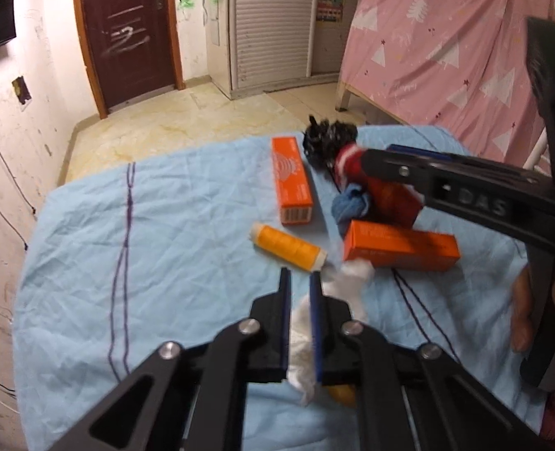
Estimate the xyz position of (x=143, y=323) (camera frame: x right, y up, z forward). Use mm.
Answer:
(-94, -68, 151)

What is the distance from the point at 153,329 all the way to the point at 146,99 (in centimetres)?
260.1

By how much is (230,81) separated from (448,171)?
212.3 centimetres

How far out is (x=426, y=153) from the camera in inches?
5.52

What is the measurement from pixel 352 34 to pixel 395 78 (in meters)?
0.478

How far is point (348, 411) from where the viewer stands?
11.8cm

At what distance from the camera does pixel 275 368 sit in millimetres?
67

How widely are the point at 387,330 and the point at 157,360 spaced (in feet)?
0.472

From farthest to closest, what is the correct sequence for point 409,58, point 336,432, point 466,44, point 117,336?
point 409,58 > point 466,44 > point 117,336 > point 336,432

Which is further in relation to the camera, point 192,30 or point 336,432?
point 192,30

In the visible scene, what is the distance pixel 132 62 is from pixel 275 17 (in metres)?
1.340

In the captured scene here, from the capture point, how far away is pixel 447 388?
4.5 centimetres

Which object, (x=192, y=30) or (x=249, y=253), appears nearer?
(x=249, y=253)

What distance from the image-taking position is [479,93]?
875mm

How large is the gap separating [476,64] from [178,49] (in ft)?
7.700

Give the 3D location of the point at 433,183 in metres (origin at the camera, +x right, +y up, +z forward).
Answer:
(0.063, 0.017, 0.089)

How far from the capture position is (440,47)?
0.938 m

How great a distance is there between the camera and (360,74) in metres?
1.475

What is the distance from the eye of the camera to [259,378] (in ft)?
0.228

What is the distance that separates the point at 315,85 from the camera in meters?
2.154

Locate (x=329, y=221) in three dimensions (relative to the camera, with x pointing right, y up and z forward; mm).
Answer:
(43, 4, 209)

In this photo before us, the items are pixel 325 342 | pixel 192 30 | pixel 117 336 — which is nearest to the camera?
pixel 325 342
